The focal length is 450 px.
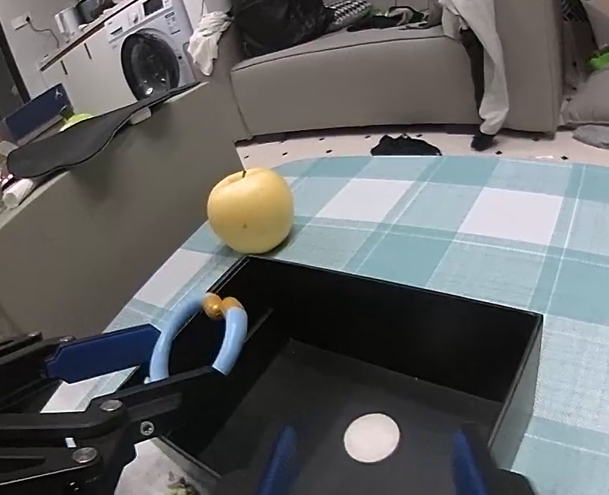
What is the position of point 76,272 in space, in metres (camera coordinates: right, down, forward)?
(-0.242, 0.018, 0.428)

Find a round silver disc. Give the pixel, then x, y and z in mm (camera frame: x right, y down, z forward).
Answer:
(372,438), at (34, 98, 213)

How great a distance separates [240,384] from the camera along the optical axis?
266 mm

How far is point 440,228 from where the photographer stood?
1.156 ft

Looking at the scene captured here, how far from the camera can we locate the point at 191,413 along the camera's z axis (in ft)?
0.469

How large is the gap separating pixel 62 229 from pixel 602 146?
1.291 metres

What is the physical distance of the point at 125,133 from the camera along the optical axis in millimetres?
455

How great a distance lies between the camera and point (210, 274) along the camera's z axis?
1.328 feet

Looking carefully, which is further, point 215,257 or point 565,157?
point 565,157

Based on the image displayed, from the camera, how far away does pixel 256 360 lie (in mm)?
276

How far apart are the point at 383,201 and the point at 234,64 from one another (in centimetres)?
145.1

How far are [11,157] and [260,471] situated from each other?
1.705ft

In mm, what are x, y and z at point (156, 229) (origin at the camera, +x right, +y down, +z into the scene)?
(-172, -25, 498)

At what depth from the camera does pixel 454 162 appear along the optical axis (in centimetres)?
43.9

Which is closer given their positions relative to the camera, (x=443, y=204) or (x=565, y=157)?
(x=443, y=204)

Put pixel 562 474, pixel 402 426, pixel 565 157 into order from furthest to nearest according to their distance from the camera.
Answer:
1. pixel 565 157
2. pixel 402 426
3. pixel 562 474

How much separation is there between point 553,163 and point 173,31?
1.972 m

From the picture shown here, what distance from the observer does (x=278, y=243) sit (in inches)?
15.58
